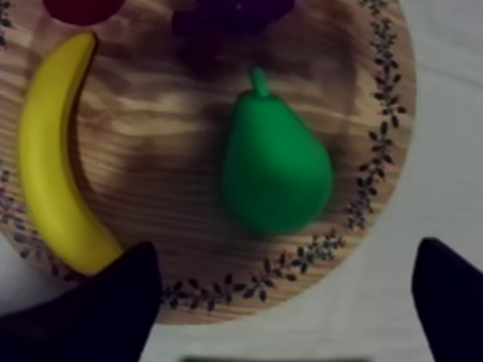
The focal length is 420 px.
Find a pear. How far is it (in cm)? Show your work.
Position in the image: (275, 174)
Endpoints: (232, 124), (312, 220)
Apparent size = √((312 - 232)² + (220 - 124)²) = 125 px
True size ≈ 6.7 cm
Depth = focal length × true size / apparent size = 420 × 6.7 / 125 = 22.5 cm
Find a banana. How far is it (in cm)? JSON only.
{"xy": [56, 163], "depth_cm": 18.8}
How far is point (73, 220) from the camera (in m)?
0.19
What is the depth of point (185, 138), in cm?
24.3
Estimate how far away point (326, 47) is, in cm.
26.3
